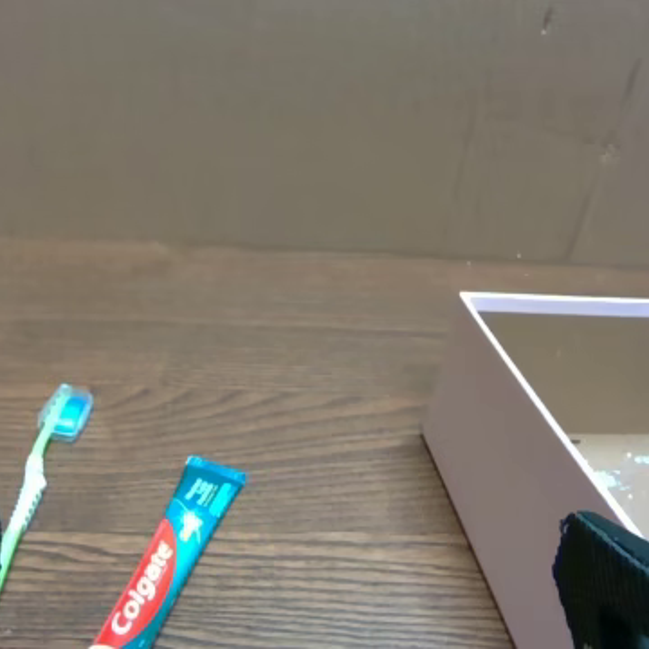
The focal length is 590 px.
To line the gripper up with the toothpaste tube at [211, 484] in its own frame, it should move 34 mm left and 142 mm down.
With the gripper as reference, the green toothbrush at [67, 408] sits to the left.
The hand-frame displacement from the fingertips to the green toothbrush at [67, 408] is 127 mm left, 130 mm down and 228 mm forward.
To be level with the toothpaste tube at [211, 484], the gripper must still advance 174 mm.
